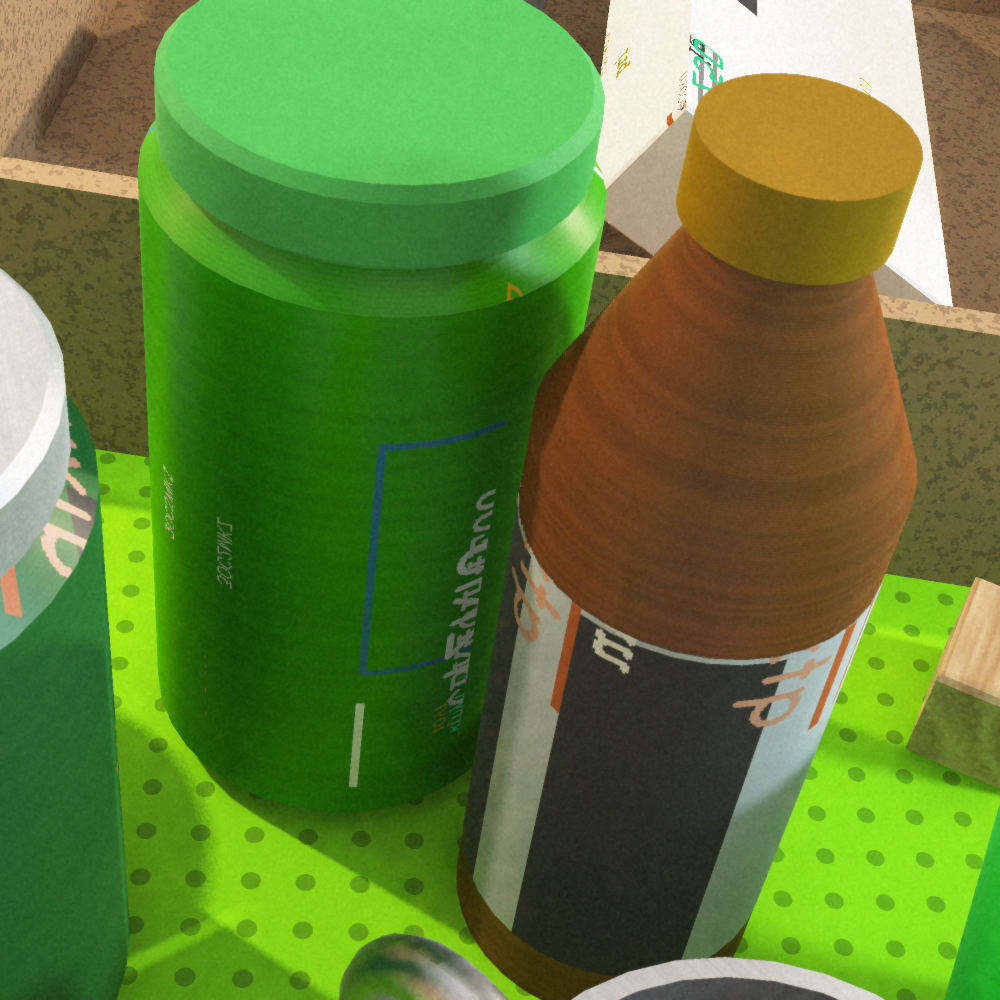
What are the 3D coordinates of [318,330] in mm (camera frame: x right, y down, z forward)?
(-27, -25, 256)

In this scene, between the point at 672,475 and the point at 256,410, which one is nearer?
the point at 672,475

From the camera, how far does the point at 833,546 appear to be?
0.785 feet

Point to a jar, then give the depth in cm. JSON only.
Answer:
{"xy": [351, 369], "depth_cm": 26.1}

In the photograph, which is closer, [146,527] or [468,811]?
[468,811]

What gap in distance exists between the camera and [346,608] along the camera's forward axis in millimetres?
299

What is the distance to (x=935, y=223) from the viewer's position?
461 millimetres

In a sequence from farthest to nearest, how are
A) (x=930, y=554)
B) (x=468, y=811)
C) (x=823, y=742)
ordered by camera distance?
1. (x=930, y=554)
2. (x=823, y=742)
3. (x=468, y=811)

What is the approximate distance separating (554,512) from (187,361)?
0.222 ft

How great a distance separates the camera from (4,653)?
216mm

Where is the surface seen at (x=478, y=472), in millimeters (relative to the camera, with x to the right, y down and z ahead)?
(-4, -5, 284)

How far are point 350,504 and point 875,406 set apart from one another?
0.292 feet

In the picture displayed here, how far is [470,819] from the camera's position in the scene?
0.319m

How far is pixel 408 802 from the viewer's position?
351mm

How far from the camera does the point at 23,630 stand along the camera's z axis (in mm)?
217

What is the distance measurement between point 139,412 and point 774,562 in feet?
0.691

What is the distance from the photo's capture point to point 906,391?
14.80 inches

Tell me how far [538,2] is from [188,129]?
10.93 inches
